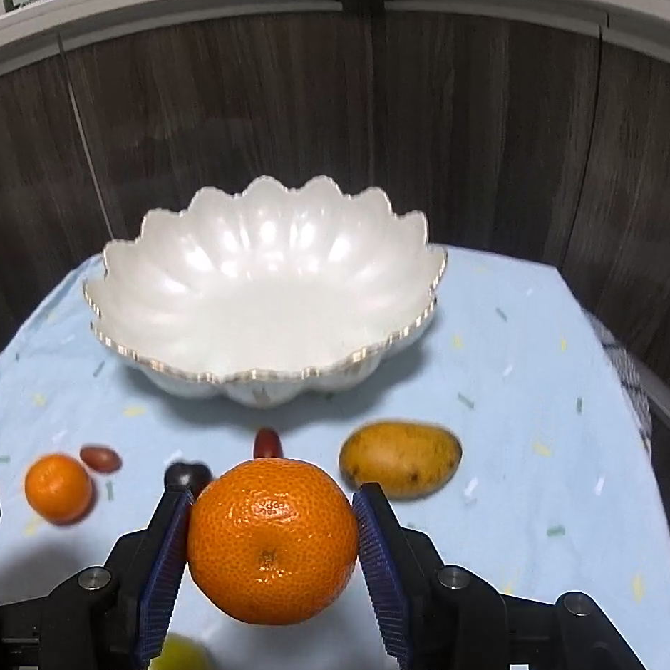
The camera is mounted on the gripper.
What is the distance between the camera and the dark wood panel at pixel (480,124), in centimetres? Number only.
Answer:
43.0
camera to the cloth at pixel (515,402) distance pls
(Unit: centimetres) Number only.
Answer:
28.5
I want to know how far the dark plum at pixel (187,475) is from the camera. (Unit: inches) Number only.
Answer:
9.9
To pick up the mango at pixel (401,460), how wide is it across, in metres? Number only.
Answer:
0.046
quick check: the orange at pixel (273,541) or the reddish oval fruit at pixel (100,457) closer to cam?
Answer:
orange
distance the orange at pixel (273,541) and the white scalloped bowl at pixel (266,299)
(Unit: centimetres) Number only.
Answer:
31.5
